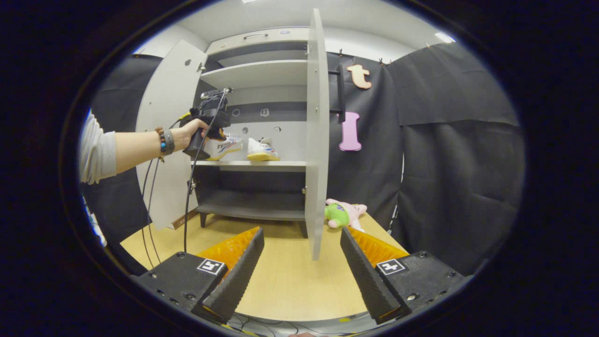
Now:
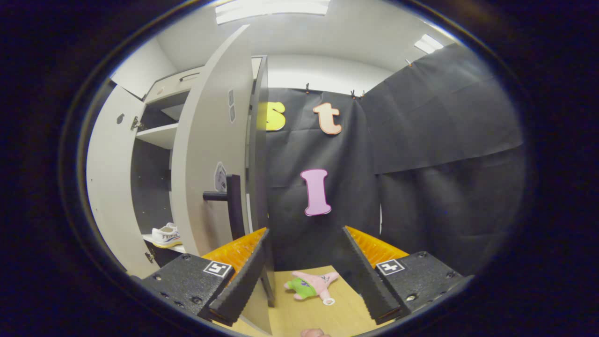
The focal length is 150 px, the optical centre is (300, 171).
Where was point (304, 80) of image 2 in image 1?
[338, 46]
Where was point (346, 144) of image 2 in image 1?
[375, 97]
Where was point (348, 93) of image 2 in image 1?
[377, 60]
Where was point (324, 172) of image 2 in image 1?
[356, 115]
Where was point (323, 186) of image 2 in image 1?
[355, 127]
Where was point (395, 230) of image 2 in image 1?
[414, 179]
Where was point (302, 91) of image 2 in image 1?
[336, 54]
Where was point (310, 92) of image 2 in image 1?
[343, 55]
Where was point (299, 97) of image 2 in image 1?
[334, 58]
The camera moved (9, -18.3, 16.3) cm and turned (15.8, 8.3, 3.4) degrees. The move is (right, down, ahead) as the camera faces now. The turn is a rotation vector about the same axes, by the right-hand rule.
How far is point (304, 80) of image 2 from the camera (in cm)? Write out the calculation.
Same point in image 1: (338, 46)
Lens distortion: too large to triangulate
Depth by eye ≈ 113.2 cm
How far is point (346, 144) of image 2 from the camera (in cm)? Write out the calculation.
Same point in image 1: (375, 97)
Lens distortion: too large to triangulate
Depth by eye ≈ 96.6 cm
